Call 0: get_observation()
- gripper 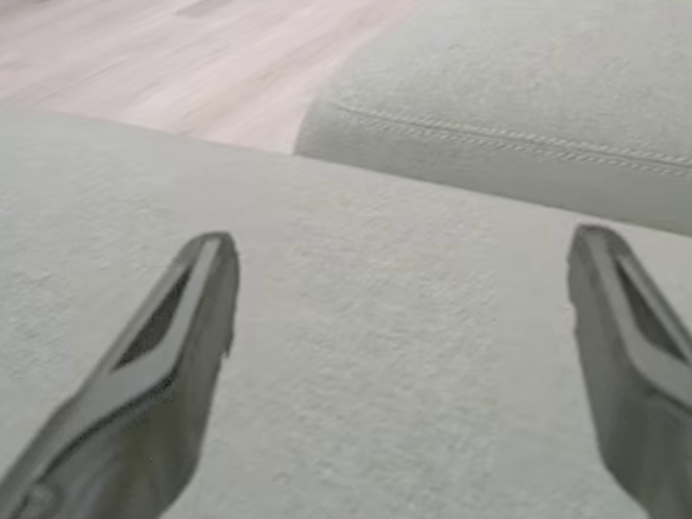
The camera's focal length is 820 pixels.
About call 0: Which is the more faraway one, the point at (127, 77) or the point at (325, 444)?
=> The point at (127, 77) is the more distant one.
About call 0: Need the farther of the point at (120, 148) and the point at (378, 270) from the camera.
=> My answer is the point at (120, 148).
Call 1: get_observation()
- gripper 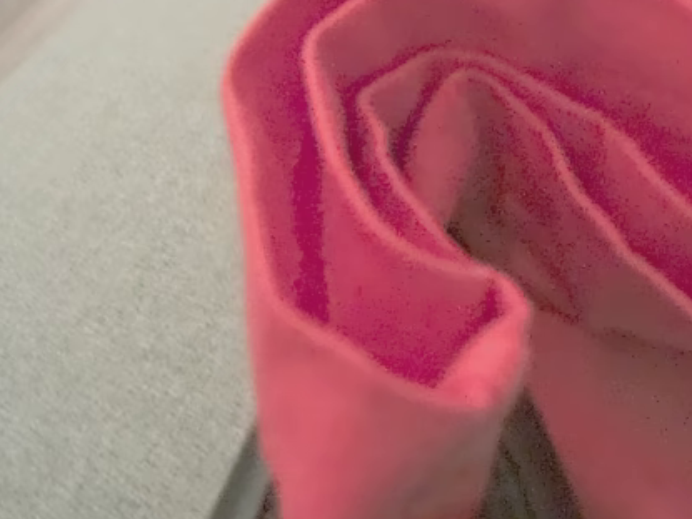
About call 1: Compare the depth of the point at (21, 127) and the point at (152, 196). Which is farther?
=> It would be the point at (21, 127).
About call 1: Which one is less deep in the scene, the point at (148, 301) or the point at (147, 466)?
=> The point at (147, 466) is nearer the lens.
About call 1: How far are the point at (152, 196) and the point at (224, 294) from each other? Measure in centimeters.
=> Best guess: 7.2 cm.
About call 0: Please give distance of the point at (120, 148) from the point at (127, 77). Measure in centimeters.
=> Around 117.5 cm.
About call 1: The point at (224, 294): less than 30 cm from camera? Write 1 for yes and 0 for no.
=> 1
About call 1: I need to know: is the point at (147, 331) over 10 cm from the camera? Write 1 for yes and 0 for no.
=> 1
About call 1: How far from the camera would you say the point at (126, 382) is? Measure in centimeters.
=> It's 24.3 cm away.
